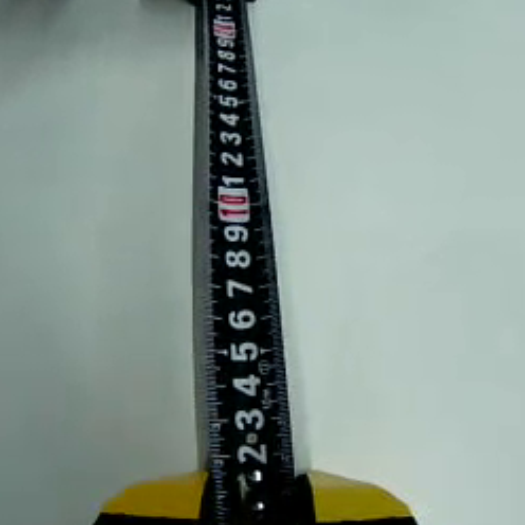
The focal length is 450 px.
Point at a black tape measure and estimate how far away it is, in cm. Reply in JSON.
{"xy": [248, 420], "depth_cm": 11.7}
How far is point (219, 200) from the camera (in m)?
0.148
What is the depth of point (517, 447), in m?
0.124
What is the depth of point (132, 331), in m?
0.143
